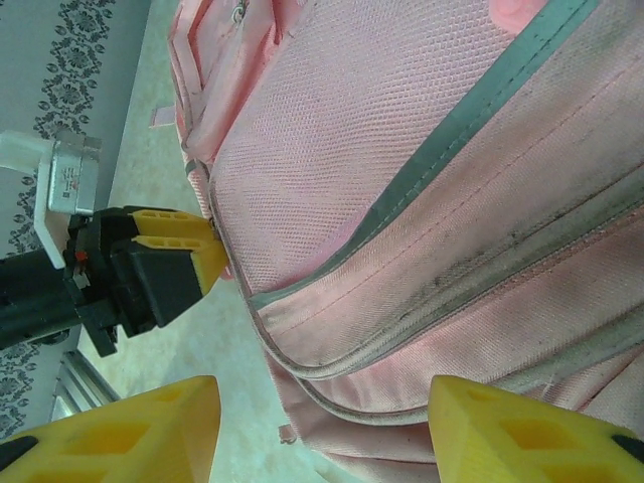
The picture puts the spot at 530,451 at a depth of 60mm.
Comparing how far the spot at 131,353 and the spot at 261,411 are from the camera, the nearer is the spot at 261,411.
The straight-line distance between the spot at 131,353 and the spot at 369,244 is 446mm.
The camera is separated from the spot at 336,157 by 167mm.
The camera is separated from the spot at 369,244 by 152mm.
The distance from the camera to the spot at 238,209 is 214mm.
